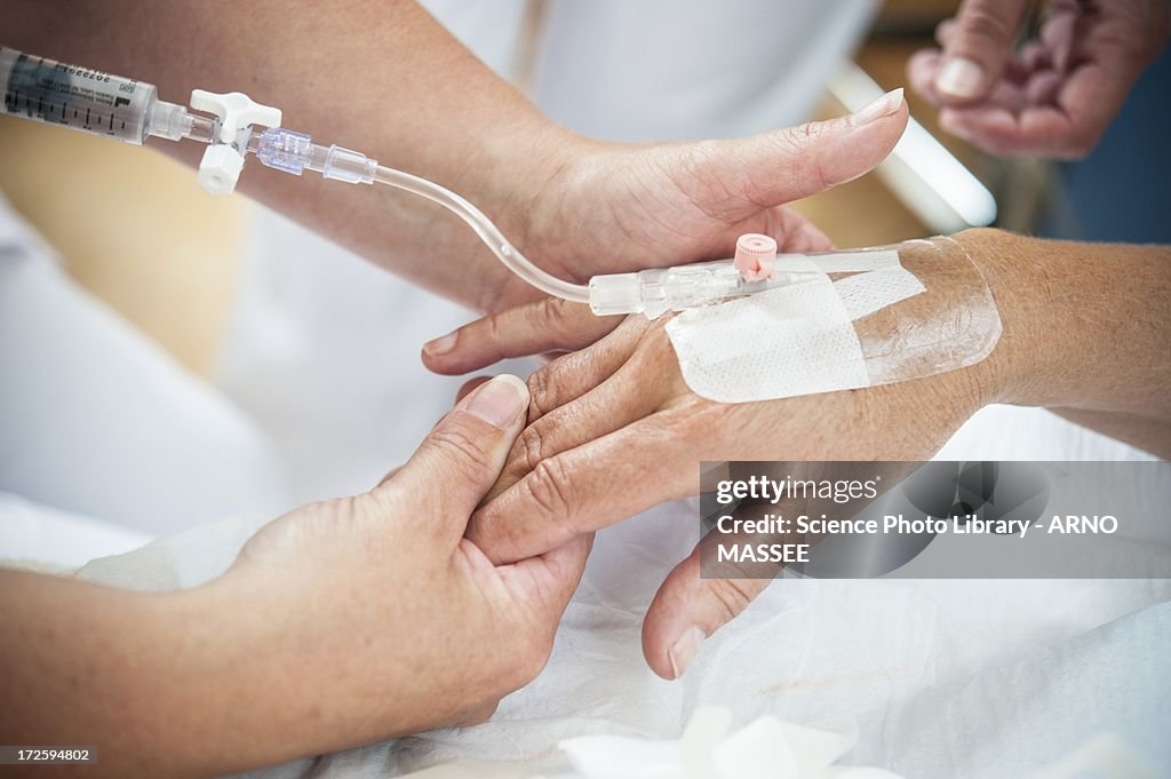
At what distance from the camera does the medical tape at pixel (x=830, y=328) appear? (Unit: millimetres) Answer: 370 mm
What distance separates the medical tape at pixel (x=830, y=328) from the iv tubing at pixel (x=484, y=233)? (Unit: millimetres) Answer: 110 mm
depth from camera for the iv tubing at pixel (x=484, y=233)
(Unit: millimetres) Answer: 417 mm
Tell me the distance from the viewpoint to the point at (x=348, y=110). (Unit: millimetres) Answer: 435 mm
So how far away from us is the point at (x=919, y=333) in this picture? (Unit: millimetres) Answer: 374 mm
